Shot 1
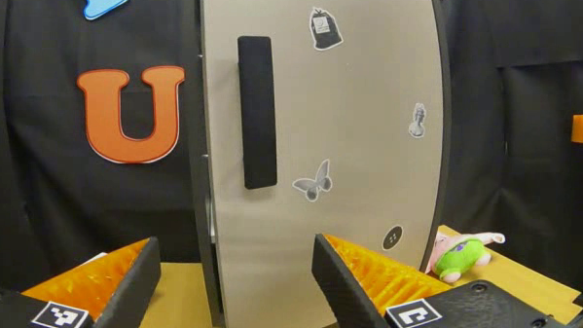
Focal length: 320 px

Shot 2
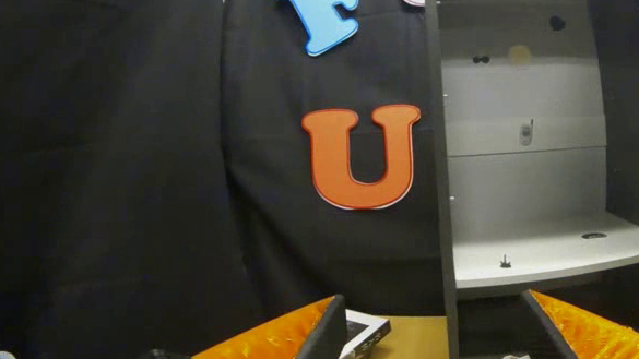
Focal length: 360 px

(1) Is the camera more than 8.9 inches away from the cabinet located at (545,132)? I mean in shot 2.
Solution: Yes.
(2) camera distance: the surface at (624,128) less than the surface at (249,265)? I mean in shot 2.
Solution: Yes.
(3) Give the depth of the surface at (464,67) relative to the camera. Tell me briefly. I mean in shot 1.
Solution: 36.1 inches, roughly.
